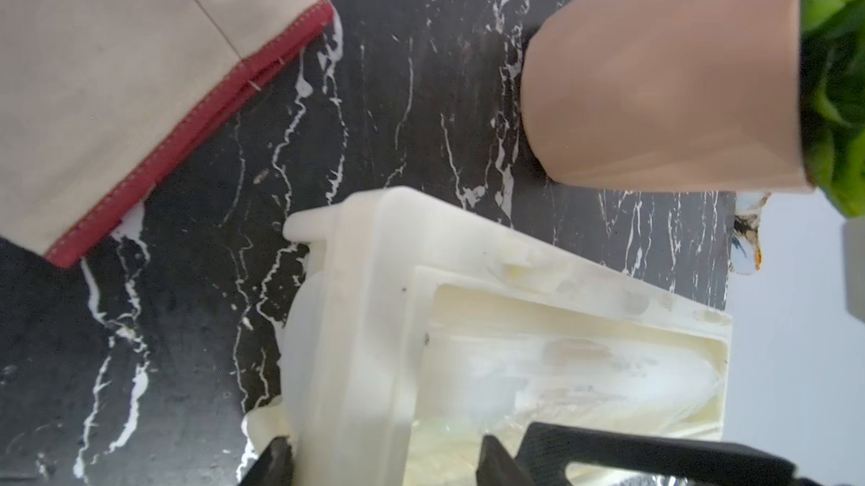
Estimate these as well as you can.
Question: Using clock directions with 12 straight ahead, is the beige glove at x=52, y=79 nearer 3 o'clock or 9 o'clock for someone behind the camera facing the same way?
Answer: 9 o'clock.

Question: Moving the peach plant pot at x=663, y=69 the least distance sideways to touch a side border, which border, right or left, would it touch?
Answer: Right.

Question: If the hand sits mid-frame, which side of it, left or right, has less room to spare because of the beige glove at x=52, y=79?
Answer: Left.

